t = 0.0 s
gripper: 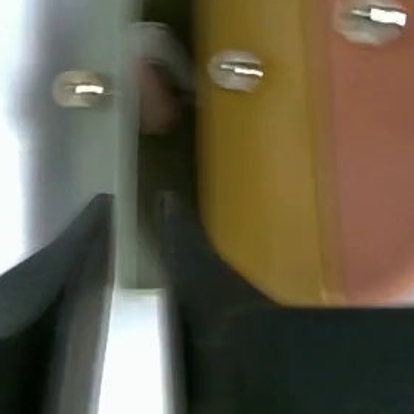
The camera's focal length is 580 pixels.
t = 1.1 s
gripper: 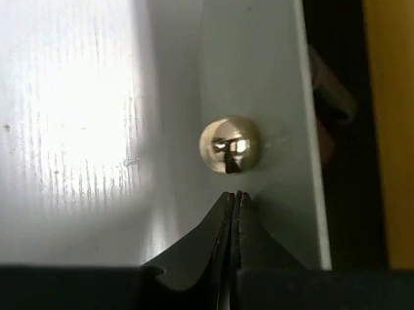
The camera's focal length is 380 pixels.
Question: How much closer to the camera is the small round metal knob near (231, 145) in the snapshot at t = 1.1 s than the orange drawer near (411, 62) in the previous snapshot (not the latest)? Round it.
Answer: 7 centimetres.

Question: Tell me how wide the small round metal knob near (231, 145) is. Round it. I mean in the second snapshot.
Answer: 2 centimetres.

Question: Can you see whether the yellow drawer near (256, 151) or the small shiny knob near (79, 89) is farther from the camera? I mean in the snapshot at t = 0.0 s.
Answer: The small shiny knob.

